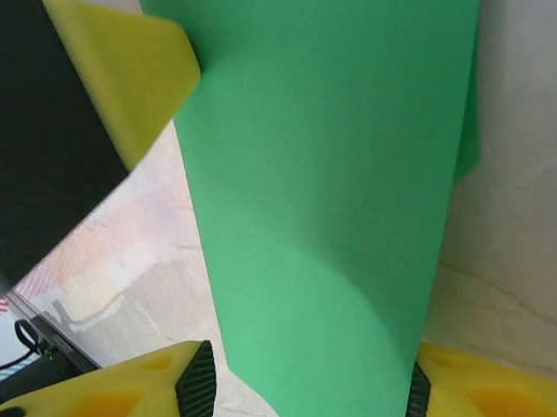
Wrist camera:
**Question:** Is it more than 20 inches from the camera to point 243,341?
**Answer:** No

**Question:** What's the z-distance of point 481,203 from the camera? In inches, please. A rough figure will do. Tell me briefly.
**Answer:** Point 481,203 sits about 3 inches away.

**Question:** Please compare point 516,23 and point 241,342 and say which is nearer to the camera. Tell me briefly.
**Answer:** Point 516,23 is nearer the lens.

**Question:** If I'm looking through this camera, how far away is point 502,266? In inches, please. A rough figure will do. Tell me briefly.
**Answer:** 3 inches.

